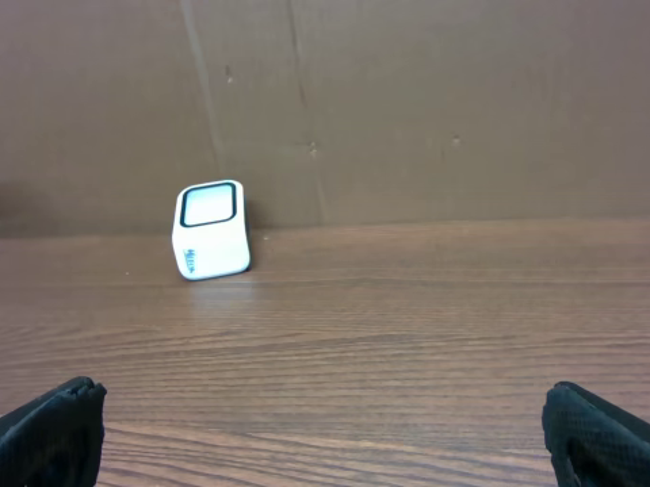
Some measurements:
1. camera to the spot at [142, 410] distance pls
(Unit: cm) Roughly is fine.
36 cm.
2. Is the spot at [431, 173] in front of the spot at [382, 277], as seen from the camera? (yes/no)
No.
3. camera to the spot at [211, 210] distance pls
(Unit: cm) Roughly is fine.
57 cm.
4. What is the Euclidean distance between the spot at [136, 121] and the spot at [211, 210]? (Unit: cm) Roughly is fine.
21 cm.
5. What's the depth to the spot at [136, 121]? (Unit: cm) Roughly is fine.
66 cm.
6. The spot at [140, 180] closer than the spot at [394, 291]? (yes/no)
No.
